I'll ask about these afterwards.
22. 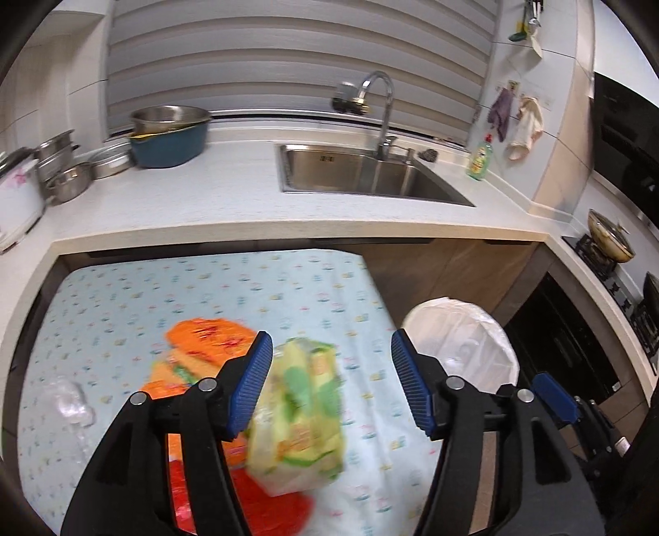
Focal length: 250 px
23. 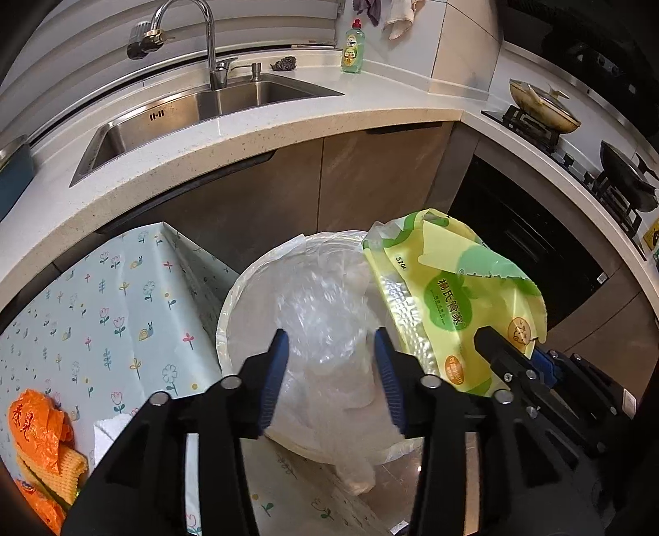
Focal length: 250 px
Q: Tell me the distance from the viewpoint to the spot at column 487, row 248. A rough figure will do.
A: Roughly 132 mm.
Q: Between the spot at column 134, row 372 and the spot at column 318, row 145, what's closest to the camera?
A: The spot at column 134, row 372.
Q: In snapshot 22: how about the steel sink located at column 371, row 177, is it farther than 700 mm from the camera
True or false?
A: True.
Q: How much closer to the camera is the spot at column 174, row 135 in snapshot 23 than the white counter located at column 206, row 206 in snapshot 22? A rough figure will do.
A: 145 mm.
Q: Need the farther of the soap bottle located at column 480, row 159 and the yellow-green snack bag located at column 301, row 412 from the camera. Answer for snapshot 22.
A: The soap bottle.
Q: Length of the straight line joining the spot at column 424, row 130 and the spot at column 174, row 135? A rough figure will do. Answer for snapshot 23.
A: Roughly 583 mm.
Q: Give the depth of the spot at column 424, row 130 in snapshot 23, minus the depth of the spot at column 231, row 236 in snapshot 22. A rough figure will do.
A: 134 mm.
